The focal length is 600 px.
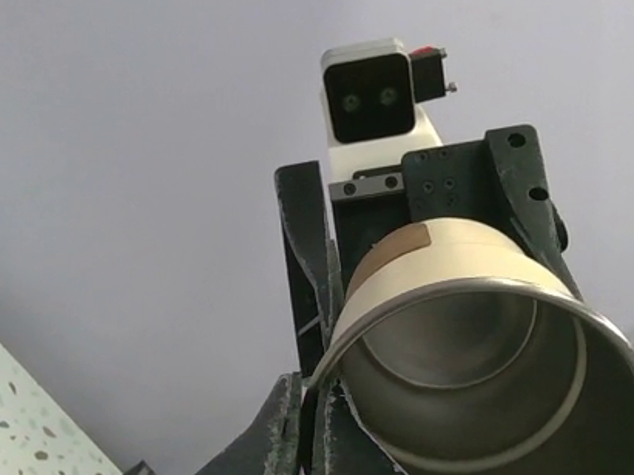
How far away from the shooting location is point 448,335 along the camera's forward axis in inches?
7.45

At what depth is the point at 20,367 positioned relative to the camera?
30.30 inches

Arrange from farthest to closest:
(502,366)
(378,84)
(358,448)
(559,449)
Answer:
(378,84), (502,366), (559,449), (358,448)

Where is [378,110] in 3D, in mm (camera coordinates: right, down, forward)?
(30, -62, 298)

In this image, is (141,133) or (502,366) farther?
(141,133)

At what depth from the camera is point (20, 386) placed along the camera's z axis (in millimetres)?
745

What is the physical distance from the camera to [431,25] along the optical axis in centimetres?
77.9

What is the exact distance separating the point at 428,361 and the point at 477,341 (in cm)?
1.7

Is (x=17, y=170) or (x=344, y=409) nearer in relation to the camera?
(x=344, y=409)

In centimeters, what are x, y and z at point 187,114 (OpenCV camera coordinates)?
(-16.5, -15.5, 79.2)

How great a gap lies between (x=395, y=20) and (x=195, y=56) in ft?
0.844

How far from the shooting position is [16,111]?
30.98 inches

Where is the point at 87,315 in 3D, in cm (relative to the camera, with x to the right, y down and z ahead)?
(-31.0, 10.6, 82.2)

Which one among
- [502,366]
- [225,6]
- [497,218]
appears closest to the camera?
[502,366]

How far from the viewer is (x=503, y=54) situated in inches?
30.83

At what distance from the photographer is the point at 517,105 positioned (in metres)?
0.792

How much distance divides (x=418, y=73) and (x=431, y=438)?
184 millimetres

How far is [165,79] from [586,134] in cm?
55.7

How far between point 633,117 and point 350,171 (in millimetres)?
654

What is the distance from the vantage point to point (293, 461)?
9.2cm

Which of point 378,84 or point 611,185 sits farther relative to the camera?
point 611,185

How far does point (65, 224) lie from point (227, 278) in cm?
22.1

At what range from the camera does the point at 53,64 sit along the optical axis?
2.562ft
